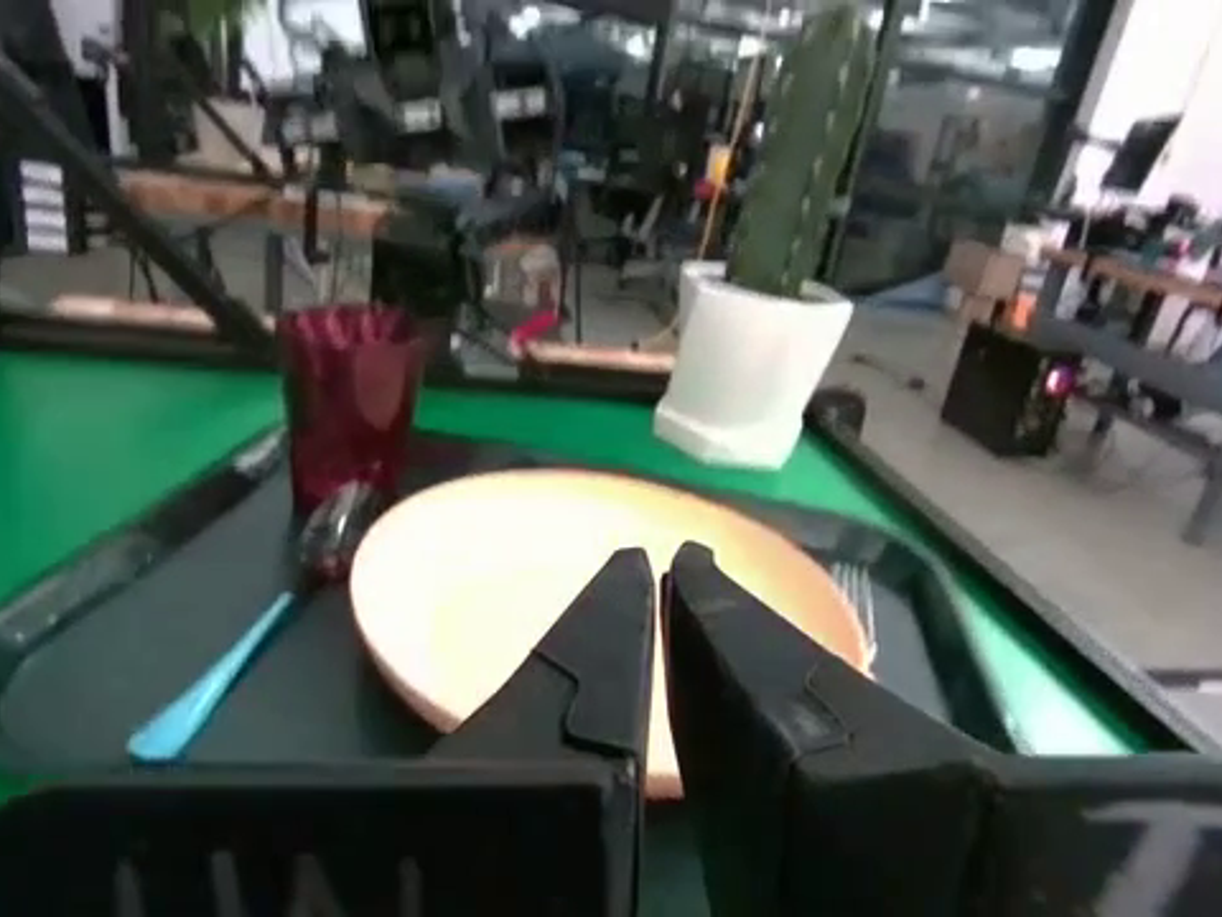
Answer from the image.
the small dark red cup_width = 7 cm
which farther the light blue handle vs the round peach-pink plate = the round peach-pink plate
